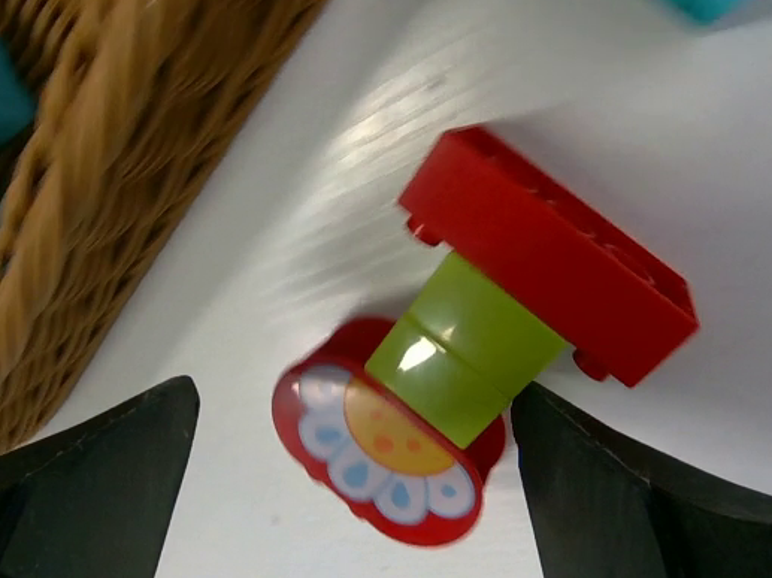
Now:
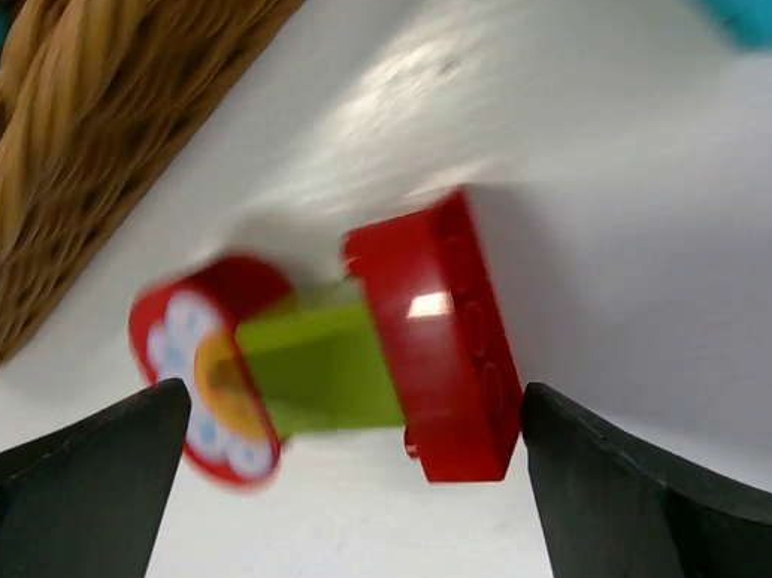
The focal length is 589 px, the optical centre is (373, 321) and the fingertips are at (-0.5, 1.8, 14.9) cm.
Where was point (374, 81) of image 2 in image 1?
[369, 107]
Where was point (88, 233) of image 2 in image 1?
[118, 283]
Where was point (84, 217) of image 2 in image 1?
[113, 267]
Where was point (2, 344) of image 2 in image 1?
[41, 403]
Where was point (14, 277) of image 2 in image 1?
[52, 330]
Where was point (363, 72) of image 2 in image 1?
[358, 101]
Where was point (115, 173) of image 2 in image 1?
[140, 221]
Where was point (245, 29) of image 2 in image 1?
[248, 74]
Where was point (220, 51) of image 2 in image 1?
[227, 97]
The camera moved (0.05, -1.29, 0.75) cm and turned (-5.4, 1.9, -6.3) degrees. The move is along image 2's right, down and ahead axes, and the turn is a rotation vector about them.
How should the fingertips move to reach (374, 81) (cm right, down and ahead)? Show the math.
Match in image 1: (369, 107)
Lens distortion: small
With the camera's turn undone = (369, 107) rotated by (5.4, -1.9, 6.3) degrees = (377, 42)
Parallax in y = 42 - 81 = -39 px
Pixels from centre = 42 - 321 = -279 px
Depth = (focal length * move down - pixels from centre * move ahead) / parallax = (589 * (-1.29) - (-279) * 0.75) / (-39) = (-759.81 - (-209.25)) / (-39) = -550.56 / (-39) = 14.1 cm
Right of the camera = (x - centre x) * depth / focal length = (374 - 373) * 14.1 / 589 = 0.0 cm
Down from the camera = (y - centre y) * depth / focal length = (81 - 321) * 14.1 / 589 = -5.7 cm
Offset = (right, down, depth) - fingertips = (0.0, -5.7, 14.1) - (-0.5, 1.8, 14.9) = (0.5, -7.5, -0.8) cm
Between the fingers? no
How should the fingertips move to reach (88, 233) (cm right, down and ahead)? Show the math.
Match in image 1: (118, 283)
Lens distortion: small
With the camera's turn undone = (118, 283) rotated by (5.4, -1.9, 6.3) degrees = (100, 196)
Parallax in y = 196 - 233 = -37 px
Pixels from centre = 196 - 321 = -125 px
Depth = (focal length * move down - pixels from centre * move ahead) / parallax = (589 * (-1.29) - (-125) * 0.75) / (-37) = (-759.81 - (-93.75)) / (-37) = -666.06 / (-37) = 18.0 cm
Right of the camera = (x - centre x) * depth / focal length = (88 - 373) * 18.0 / 589 = -8.7 cm
Down from the camera = (y - centre y) * depth / focal length = (233 - 321) * 18.0 / 589 = -2.7 cm
Offset = (right, down, depth) - fingertips = (-8.7, -2.7, 18.0) - (-0.5, 1.8, 14.9) = (-8.2, -4.5, 3.1) cm
Between the fingers? no
